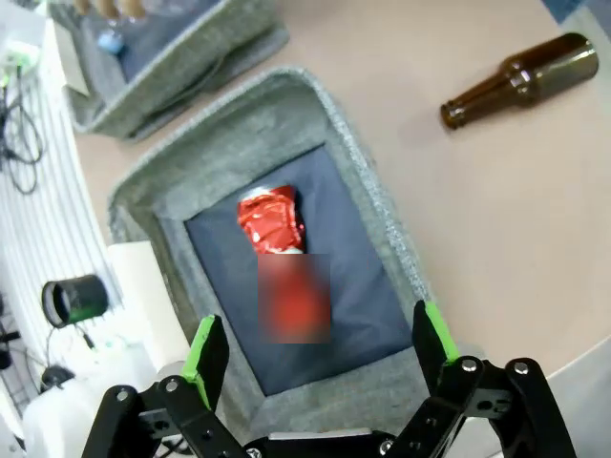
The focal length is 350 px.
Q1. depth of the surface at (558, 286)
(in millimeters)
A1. roughly 283 mm

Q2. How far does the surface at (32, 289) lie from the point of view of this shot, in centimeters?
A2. roughly 58.8 cm

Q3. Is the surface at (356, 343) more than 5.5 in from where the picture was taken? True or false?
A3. true

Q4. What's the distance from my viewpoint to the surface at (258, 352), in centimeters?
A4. roughly 33.4 cm

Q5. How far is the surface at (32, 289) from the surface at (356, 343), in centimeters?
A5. roughly 70.0 cm

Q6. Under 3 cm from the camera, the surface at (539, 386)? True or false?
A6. false

